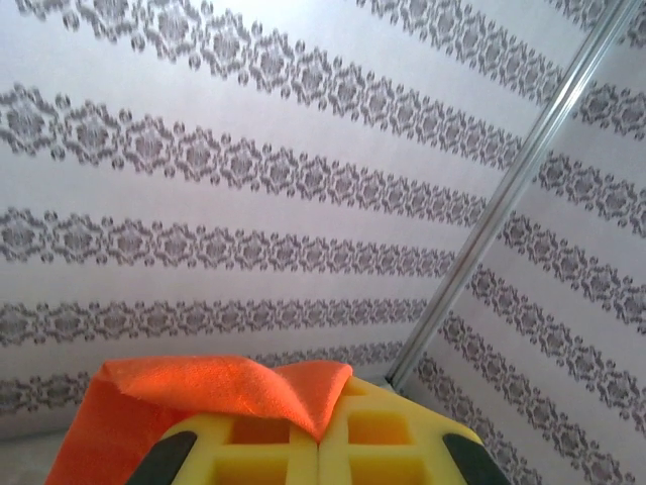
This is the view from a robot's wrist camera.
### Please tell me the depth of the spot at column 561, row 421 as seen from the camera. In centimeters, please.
72.8 cm.

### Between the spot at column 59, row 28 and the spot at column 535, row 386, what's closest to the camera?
The spot at column 59, row 28.

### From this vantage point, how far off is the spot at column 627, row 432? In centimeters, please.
64.7 cm.

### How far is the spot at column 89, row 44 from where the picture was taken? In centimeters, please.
38.9 cm.

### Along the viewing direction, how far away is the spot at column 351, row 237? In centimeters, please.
71.3 cm.

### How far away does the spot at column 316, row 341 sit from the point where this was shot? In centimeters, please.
82.9 cm.

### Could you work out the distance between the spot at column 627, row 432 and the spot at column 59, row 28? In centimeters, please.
95.4 cm.

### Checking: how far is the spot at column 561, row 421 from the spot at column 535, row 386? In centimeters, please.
7.1 cm.

